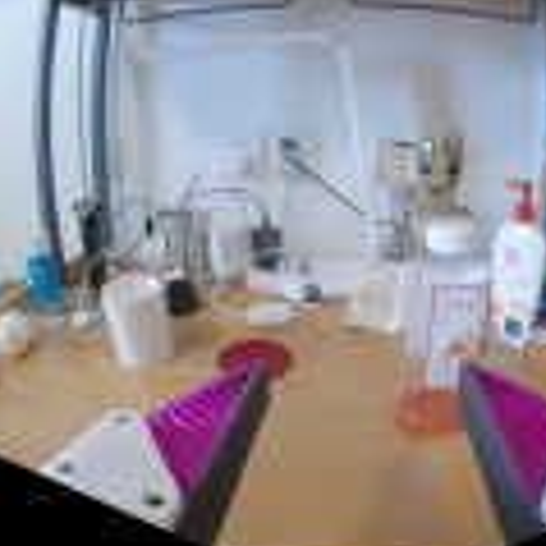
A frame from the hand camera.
Is the spot at pixel (286,20) farther from the camera than the wooden desk seen at (341,479)? (yes/no) Answer: yes
Could you figure out which of the white cup seen at (135,323) and the spot at pixel (447,6) is farther away? Answer: Of the white cup seen at (135,323) and the spot at pixel (447,6), the one sitting further away is the spot at pixel (447,6).
The spot at pixel (135,126) closer than 40 inches to the lens? (yes/no) Answer: yes
i need the depth for the spot at pixel (71,383) Answer: In camera coordinates, the spot at pixel (71,383) has a depth of 16.0 inches.
What's the straight distance from the wooden desk seen at (341,479) over to the white cup seen at (135,323)? Answer: As the crow flies, the wooden desk seen at (341,479) to the white cup seen at (135,323) is 10.3 inches.
Which of the two, the spot at pixel (130,185) or the spot at pixel (392,323), is further from the camera? Answer: Comparing the spot at pixel (130,185) with the spot at pixel (392,323), the object at greater depth is the spot at pixel (130,185).
What is the depth value of the spot at pixel (337,107)? Answer: The spot at pixel (337,107) appears at a camera distance of 24.4 inches.
